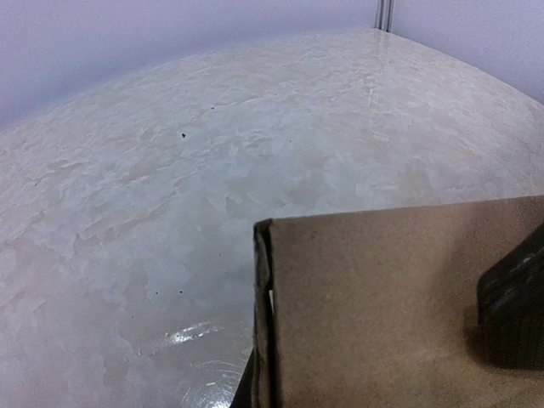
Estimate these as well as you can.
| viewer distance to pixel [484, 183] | 8.1 inches. |
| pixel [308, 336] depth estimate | 1.9 inches. |
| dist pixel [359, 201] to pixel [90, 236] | 7.2 inches. |
